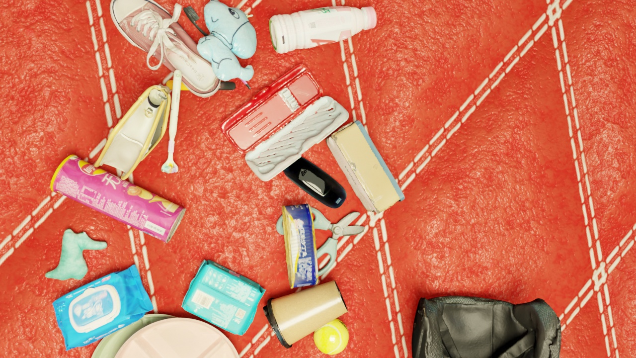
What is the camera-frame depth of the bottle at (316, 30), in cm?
84.6
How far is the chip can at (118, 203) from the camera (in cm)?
79.1
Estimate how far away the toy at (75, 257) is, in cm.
80.0
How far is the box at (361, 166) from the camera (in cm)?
84.2
